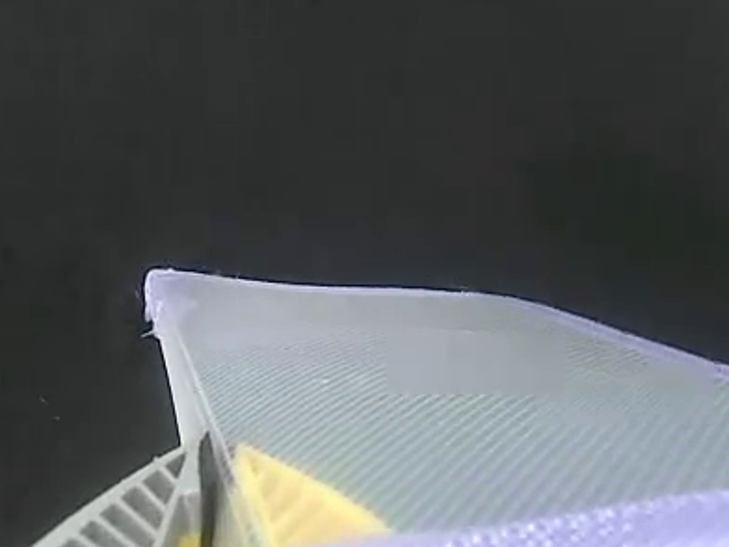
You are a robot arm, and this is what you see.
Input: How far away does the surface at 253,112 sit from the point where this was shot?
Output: It's 31 centimeters away.
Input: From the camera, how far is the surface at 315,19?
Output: Its depth is about 32 centimeters.
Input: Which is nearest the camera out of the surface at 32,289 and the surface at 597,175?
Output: The surface at 32,289 is closest.
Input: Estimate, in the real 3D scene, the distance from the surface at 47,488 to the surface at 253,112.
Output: approx 15 centimeters
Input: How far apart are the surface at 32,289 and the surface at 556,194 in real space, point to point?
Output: Around 20 centimeters, point to point.
